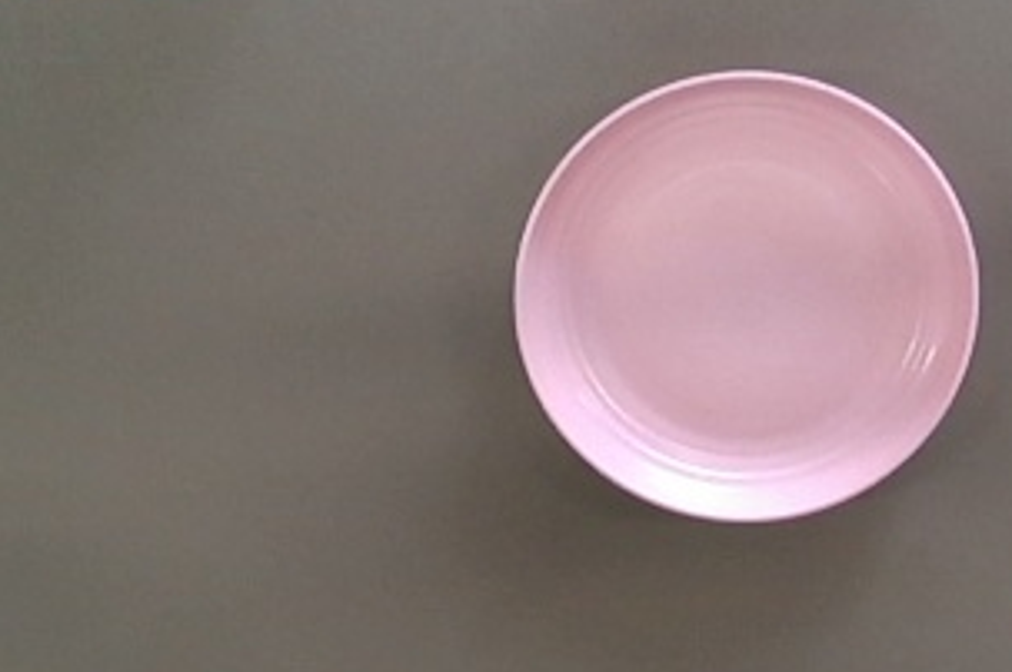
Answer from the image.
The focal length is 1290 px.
(1) Which lateral direction should the pink plate located at (x=744, y=294) be displaced in so that it is horizontally centred in the frame, the camera remaining stationary?
a. right
b. left
Solution: b
(2) Is the width of the pink plate located at (x=744, y=294) smaller than 30 cm?
a. No
b. Yes
Solution: b
